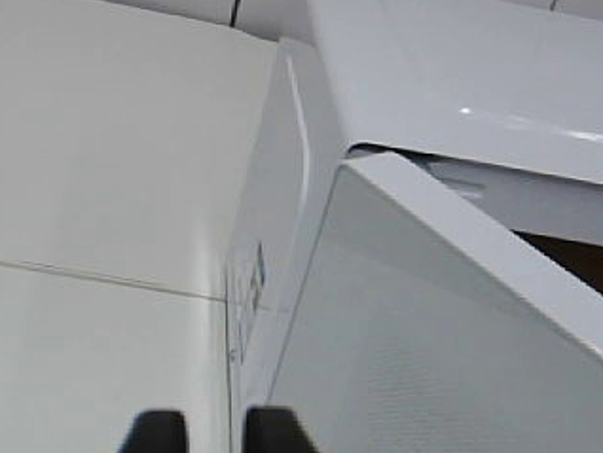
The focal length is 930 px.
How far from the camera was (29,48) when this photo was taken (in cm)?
102.5

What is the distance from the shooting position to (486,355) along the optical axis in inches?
13.38

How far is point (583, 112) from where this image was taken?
0.469 metres

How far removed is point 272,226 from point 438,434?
0.667ft

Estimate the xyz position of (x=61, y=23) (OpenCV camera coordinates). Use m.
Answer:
(-0.289, -0.245, 1.109)

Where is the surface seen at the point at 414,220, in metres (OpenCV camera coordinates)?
(0.043, -0.002, 0.363)

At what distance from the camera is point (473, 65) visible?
496 mm

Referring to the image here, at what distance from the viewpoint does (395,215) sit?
37.1cm

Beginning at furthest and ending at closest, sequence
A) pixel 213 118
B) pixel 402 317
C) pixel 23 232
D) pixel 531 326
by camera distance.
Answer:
pixel 213 118, pixel 23 232, pixel 402 317, pixel 531 326

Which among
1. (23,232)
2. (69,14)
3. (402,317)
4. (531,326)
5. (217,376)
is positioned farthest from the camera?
(69,14)

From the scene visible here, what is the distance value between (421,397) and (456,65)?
0.195m

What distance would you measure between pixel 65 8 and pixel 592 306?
961 mm

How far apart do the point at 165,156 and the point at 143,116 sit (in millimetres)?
83

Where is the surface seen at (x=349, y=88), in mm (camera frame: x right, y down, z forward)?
(22, -64, 439)

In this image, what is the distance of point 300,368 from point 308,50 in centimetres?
18.0

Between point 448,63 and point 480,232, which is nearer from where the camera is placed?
point 480,232

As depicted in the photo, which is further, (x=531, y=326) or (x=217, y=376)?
(x=217, y=376)

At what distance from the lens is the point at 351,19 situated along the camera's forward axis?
52.3cm

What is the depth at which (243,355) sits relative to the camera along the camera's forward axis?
570mm

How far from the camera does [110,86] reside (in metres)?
0.992

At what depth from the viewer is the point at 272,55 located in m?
1.141

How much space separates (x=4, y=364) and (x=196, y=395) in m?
0.127

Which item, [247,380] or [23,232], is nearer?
[247,380]
